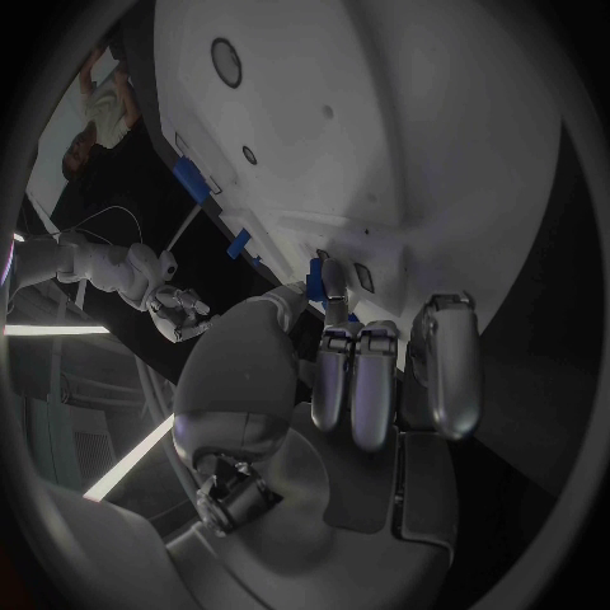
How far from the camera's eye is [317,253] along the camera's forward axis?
0.449ft

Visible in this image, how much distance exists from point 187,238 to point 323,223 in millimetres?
1281

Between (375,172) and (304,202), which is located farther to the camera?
(304,202)

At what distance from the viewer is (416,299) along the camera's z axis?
9.8 cm

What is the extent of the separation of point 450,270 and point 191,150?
208 millimetres

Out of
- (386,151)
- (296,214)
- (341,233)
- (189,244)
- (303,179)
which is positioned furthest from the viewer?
(189,244)

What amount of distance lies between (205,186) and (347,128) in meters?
0.232

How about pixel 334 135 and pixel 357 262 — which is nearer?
pixel 334 135

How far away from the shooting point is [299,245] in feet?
0.497

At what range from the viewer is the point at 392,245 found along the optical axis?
0.261 ft

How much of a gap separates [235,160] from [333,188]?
0.362 feet

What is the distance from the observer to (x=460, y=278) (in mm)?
61

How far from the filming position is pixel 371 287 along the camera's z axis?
11.3 centimetres

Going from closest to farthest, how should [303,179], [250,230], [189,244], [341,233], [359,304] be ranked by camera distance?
[303,179] → [341,233] → [359,304] → [250,230] → [189,244]

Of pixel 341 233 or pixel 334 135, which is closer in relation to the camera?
pixel 334 135

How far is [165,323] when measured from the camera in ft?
1.008

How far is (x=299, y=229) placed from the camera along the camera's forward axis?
0.129 meters

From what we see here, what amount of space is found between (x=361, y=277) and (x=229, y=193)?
0.198 m

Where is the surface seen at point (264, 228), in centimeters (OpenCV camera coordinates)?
(-5.4, -7.9, 20.9)

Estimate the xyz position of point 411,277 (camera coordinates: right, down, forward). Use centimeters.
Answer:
(6.0, -1.3, 8.9)

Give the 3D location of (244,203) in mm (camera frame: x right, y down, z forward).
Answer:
(-78, -101, 193)

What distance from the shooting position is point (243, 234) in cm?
22.1

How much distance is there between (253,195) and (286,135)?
11.0cm
